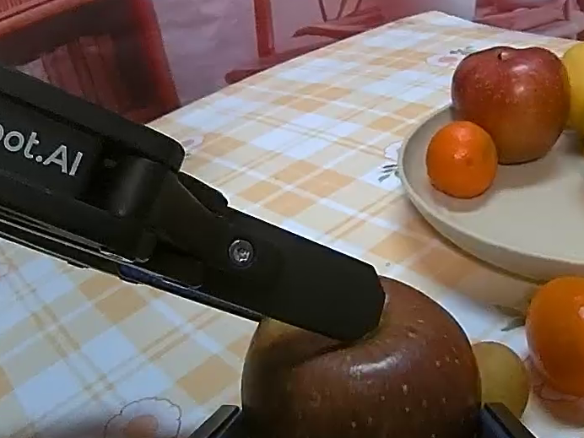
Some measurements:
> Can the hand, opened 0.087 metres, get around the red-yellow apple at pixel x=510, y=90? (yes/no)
yes
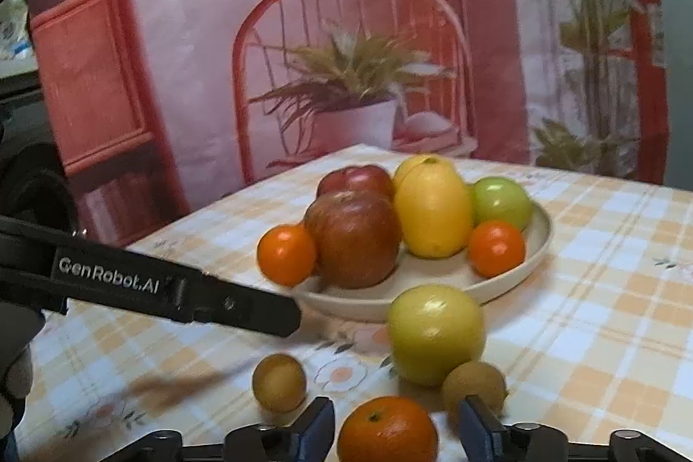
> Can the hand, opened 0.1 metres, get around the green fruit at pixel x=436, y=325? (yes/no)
yes
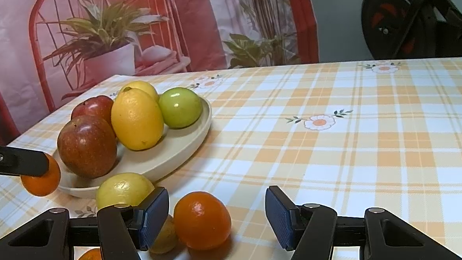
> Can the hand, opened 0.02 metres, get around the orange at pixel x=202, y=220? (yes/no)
no
